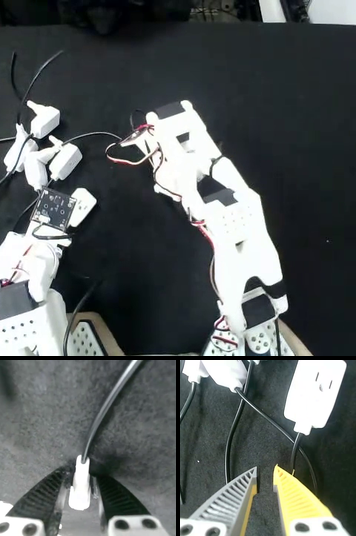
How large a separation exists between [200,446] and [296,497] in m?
0.119

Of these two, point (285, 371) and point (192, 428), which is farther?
point (192, 428)

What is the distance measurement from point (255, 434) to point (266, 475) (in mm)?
39

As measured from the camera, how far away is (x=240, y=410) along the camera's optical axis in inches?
6.02

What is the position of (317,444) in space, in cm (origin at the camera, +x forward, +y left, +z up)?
(13.6, -4.0, 0.3)

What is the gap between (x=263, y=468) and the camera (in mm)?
151

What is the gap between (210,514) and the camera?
0.273 ft

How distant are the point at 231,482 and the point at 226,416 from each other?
78 millimetres

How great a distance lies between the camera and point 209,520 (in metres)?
0.079

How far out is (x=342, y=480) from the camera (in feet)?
0.428

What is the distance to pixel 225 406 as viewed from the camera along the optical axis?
16.3cm

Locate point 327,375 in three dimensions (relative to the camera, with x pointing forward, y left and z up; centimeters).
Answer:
(11.6, -4.1, 5.1)

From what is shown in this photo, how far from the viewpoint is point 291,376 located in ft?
0.463

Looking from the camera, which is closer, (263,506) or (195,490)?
(263,506)

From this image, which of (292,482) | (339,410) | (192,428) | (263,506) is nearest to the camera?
(292,482)

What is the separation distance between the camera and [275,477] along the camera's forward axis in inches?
4.66

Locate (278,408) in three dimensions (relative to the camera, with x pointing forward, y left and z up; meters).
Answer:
(0.146, -0.009, 0.035)

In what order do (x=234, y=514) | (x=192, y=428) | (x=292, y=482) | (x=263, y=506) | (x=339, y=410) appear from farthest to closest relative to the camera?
(x=192, y=428) > (x=263, y=506) > (x=339, y=410) > (x=292, y=482) > (x=234, y=514)

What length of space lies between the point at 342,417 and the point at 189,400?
0.489 ft

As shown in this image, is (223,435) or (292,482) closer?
(292,482)

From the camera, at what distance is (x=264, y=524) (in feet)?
0.500

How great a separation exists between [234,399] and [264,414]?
0.036 meters

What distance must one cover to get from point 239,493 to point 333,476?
75 millimetres
